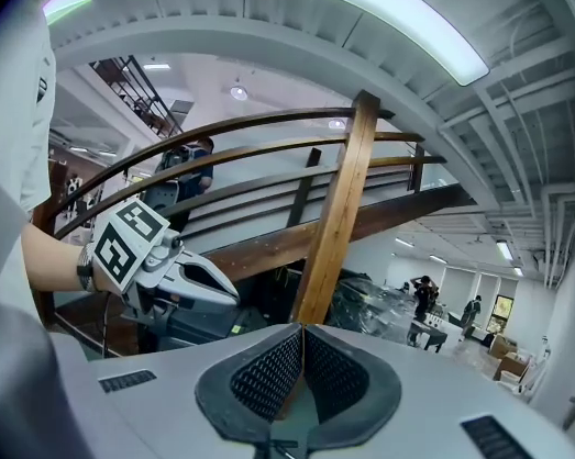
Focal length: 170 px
* **Euclidean the point at (x=245, y=124)–the point at (x=306, y=203) (inches):** 64.5
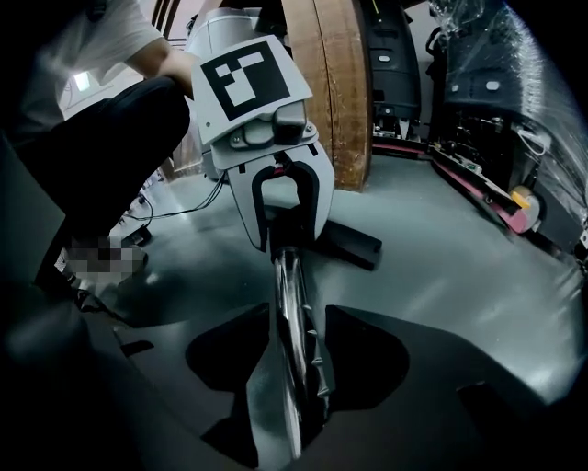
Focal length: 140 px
* **Euclidean the point at (x=263, y=118)–the point at (x=323, y=291) (inches):** 7.4
